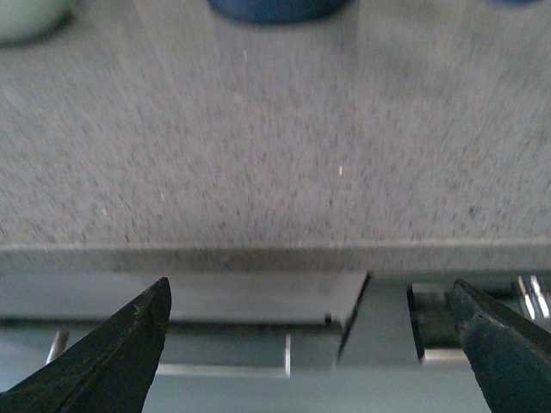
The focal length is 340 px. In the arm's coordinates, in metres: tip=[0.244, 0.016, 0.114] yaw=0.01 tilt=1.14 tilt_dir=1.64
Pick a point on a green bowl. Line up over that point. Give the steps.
Green bowl: pixel (26, 17)
Spot straight below the gripper: (310, 349)
Offset right in the picture ≈ -0.232 m
Offset up in the picture ≈ 0.267 m
Picture right, in the arm's axes = (cos(yaw), sin(yaw)) = (cos(0.01), sin(0.01)) = (1.000, 0.010)
Picture up, in the arm's axes = (-sin(yaw), cos(yaw)) = (-0.010, 1.000)
Move = offset right * picture right + offset up * picture up = -0.232 * (1.000, 0.010) + 0.267 * (-0.010, 1.000) = (-0.235, 0.265) m
Target = tip + move = (0.244, 0.016) + (-0.235, 0.265) = (0.009, 0.281) m
Distance to move = sqrt((-0.235)^2 + 0.265^2) = 0.354 m
Lined up before the move (within 0.02 m)? 0.354 >= 0.02, so no
